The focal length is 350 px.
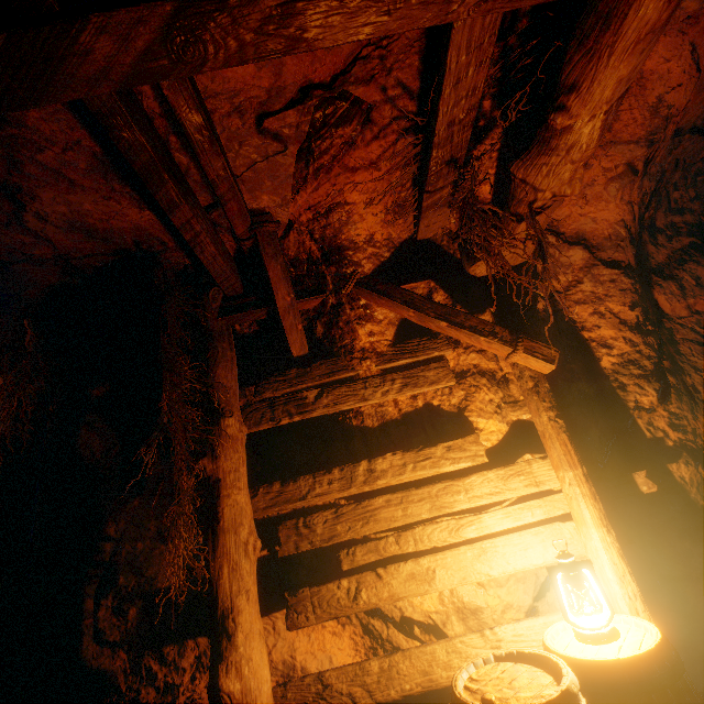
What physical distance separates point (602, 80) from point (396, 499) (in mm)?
2935

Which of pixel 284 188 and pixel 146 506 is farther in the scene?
pixel 146 506

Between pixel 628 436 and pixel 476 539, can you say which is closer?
pixel 476 539

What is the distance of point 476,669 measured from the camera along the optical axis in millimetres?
2002

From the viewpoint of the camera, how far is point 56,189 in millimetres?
2404

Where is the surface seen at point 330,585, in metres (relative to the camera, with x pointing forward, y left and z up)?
(2.66, 0.16, -1.77)

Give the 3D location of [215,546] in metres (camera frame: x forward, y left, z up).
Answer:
(2.47, 0.96, -1.36)

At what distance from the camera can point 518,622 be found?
8.30 ft

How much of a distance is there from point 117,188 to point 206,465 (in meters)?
2.12

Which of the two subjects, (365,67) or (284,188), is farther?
(284,188)

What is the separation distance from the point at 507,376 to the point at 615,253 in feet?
5.15

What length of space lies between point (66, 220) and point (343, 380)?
8.14 feet

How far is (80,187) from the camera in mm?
2439

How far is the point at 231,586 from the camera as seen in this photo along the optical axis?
2.42m

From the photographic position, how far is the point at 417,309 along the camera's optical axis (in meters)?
3.02

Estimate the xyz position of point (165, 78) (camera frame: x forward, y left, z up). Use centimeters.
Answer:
(165, 87, 128)

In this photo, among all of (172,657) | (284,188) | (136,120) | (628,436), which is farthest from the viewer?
(628,436)

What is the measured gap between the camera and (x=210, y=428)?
252cm

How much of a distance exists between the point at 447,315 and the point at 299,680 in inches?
114

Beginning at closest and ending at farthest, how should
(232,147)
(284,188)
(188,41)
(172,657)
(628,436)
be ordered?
(188,41), (232,147), (284,188), (172,657), (628,436)

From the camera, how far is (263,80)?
2117mm

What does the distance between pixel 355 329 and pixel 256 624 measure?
2366mm

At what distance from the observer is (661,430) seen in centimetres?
314
